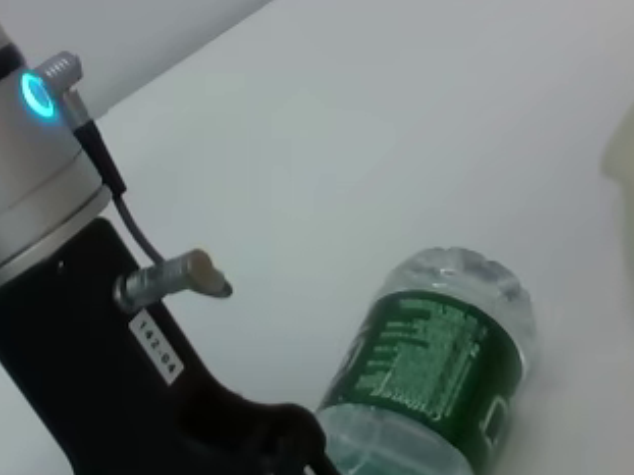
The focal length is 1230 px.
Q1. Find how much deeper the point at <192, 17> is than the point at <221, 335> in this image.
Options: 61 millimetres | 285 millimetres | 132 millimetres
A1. 285 millimetres

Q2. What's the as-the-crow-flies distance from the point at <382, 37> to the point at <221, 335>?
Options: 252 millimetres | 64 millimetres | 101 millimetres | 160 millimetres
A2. 252 millimetres

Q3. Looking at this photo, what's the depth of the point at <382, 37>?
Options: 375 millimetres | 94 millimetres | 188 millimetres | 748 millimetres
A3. 748 millimetres

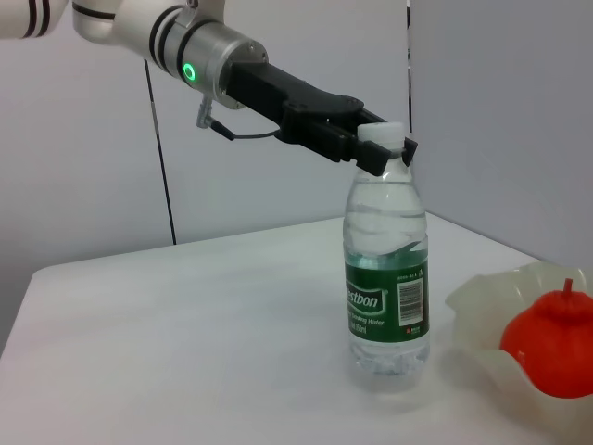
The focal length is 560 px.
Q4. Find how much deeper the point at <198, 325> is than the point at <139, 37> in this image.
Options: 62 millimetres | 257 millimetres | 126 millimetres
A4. 126 millimetres

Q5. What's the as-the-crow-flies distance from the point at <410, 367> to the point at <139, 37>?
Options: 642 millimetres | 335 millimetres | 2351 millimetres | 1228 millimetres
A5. 335 millimetres

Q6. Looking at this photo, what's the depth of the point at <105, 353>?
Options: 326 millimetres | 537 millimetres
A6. 537 millimetres

